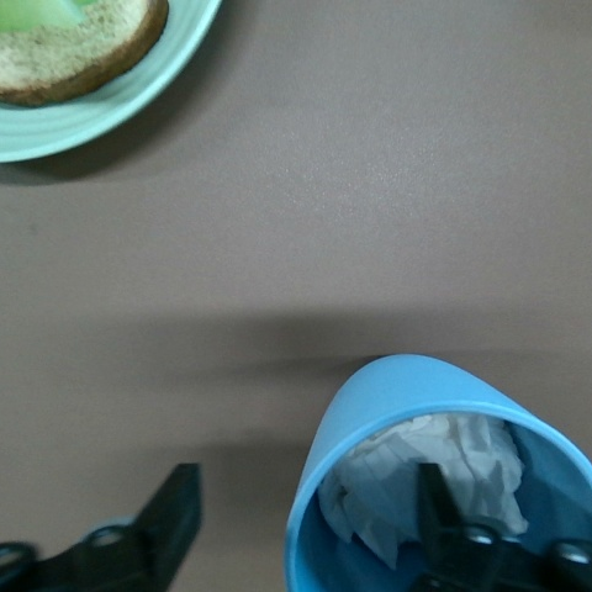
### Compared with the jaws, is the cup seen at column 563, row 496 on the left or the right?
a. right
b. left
a

